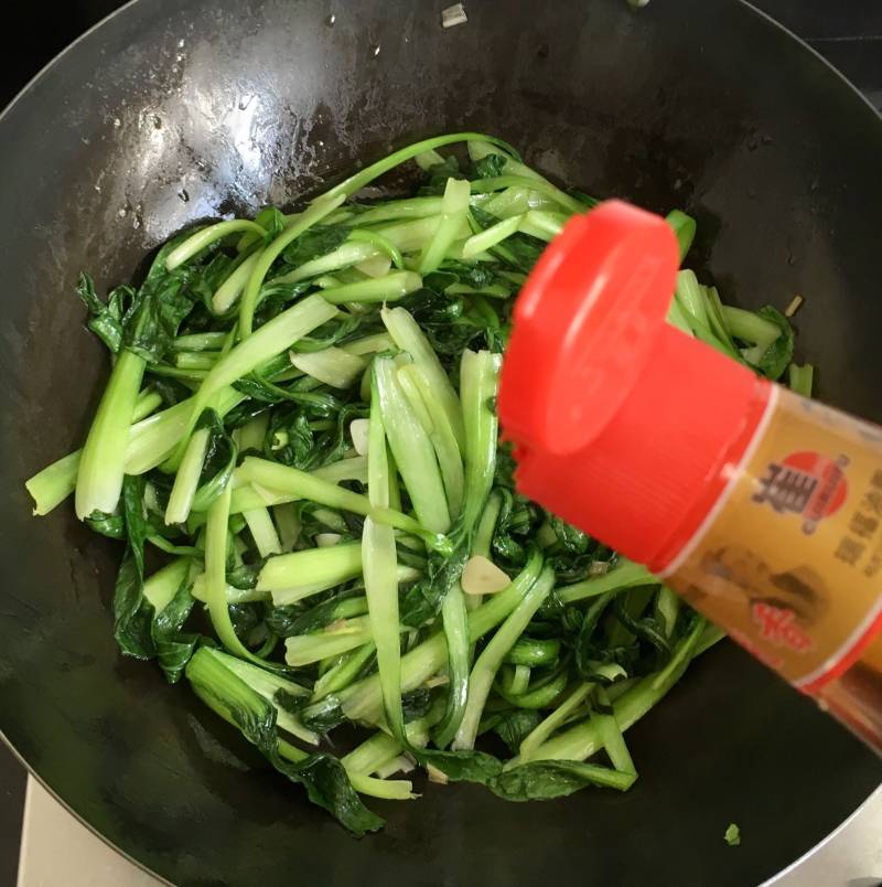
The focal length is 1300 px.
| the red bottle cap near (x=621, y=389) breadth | 3.7 cm |
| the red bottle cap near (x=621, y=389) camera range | 19.2 cm |
